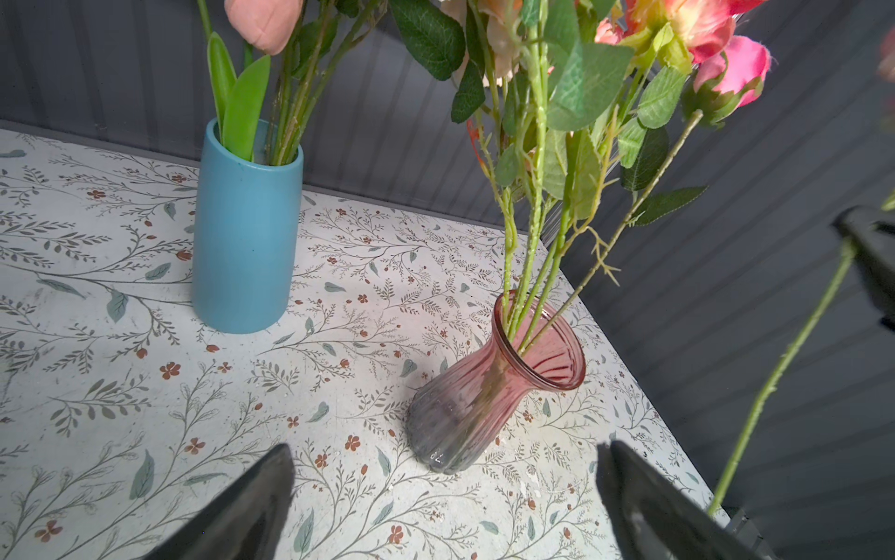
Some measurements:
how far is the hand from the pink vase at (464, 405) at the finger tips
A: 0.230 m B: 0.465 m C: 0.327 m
A: 0.230 m
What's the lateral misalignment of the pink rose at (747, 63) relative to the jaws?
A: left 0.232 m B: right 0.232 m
B: right 0.232 m
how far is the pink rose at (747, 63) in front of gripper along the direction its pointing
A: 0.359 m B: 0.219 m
B: 0.219 m
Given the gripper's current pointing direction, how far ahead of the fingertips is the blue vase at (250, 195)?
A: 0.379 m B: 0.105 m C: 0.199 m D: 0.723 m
C: 0.199 m
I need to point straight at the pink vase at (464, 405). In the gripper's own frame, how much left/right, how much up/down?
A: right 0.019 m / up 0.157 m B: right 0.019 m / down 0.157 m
B: right 0.019 m / down 0.157 m
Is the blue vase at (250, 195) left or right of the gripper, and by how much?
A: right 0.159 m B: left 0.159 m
B: left 0.159 m
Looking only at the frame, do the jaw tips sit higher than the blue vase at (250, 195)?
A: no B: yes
A: no
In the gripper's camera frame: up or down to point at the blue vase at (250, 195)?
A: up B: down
A: up
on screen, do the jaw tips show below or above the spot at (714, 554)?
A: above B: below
A: above
